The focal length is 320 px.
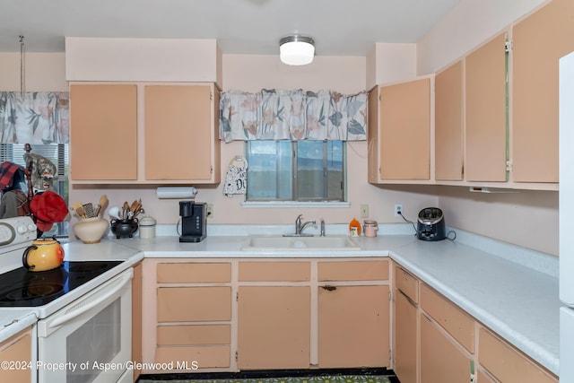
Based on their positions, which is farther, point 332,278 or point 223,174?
point 223,174

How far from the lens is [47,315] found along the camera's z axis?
47.1 inches

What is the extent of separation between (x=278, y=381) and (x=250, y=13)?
240 centimetres

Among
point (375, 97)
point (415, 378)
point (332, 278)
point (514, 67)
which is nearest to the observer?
point (514, 67)

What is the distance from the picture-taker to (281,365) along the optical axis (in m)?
2.12

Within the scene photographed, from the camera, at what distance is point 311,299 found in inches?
84.0

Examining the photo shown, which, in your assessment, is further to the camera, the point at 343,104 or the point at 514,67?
the point at 343,104

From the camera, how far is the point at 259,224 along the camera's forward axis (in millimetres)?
2725

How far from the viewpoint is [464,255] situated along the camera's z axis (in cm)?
195

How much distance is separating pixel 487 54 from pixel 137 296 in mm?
2387

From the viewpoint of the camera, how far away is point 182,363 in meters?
2.12

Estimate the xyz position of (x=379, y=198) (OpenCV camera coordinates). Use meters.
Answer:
(0.80, 0.06, 2.78)

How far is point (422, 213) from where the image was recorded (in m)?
2.49

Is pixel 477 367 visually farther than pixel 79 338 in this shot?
No

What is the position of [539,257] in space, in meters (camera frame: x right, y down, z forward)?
(1.26, 0.33, 1.61)

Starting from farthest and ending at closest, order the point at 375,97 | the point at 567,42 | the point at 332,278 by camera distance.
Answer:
the point at 375,97, the point at 332,278, the point at 567,42

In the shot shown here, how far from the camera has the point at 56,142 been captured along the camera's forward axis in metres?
2.53

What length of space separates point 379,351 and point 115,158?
2309mm

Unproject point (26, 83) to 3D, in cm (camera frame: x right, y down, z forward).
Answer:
(-213, -88, 263)

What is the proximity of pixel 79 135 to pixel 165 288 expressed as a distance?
4.24 feet

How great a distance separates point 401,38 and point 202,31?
1.48 meters

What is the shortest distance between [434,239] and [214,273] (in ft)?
5.24

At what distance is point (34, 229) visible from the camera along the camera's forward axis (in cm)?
183
